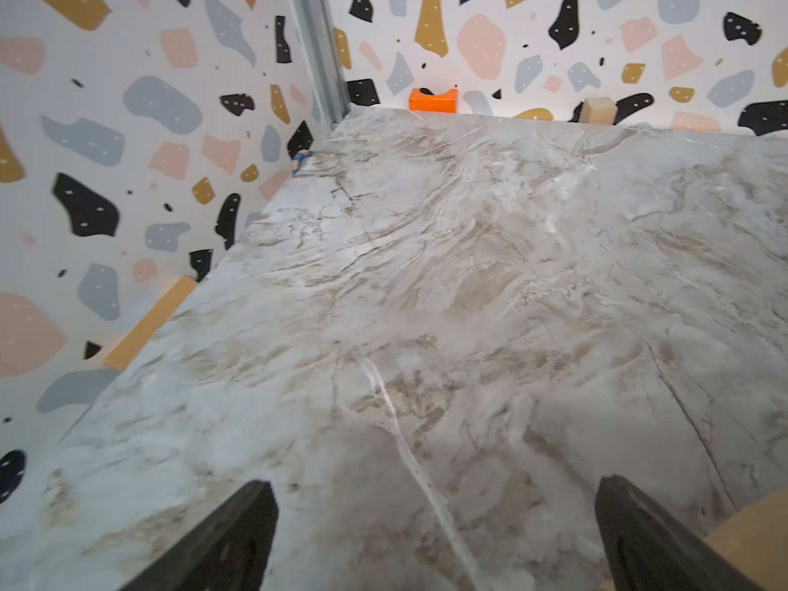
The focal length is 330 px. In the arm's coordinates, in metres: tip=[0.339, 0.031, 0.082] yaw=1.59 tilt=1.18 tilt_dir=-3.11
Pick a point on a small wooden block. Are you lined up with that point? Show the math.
Small wooden block: at (135, 335)
Going straight down, the gripper lands at: (441, 538)
Error right in the picture ≈ -0.237 m
Error up in the picture ≈ 0.130 m
Picture right, in the arm's axes = (cos(yaw), sin(yaw)) = (cos(1.59), sin(1.59)) = (-0.019, 1.000)
Picture up, in the arm's axes = (-sin(yaw), cos(yaw)) = (-1.000, -0.019)
Move = error right × picture right + error up × picture up = -0.237 × (-0.019, 1.000) + 0.130 × (-1.000, -0.019) = (-0.125, -0.239) m
Target = tip + move = (0.339, 0.031) + (-0.125, -0.239) = (0.214, -0.208) m
Distance to move = √((-0.125)² + (-0.239)²) = 0.270 m
Lined up (within 0.02 m)? 0.270 ≥ 0.02, so no
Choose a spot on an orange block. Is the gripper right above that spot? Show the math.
Orange block: at (441, 103)
Going straight down, the gripper lands at: (441, 538)
Error right in the picture ≈ 0.004 m
Error up in the picture ≈ 0.427 m
Picture right, in the arm's axes = (cos(yaw), sin(yaw)) = (cos(1.59), sin(1.59)) = (-0.019, 1.000)
Picture up, in the arm's axes = (-sin(yaw), cos(yaw)) = (-1.000, -0.019)
Move = error right × picture right + error up × picture up = 0.004 × (-0.019, 1.000) + 0.427 × (-1.000, -0.019) = (-0.427, -0.004) m
Target = tip + move = (0.339, 0.031) + (-0.427, -0.004) = (-0.088, 0.027) m
Distance to move = √((-0.427)² + (-0.004)²) = 0.427 m
Lined up (within 0.02 m)? 0.427 ≥ 0.02, so no
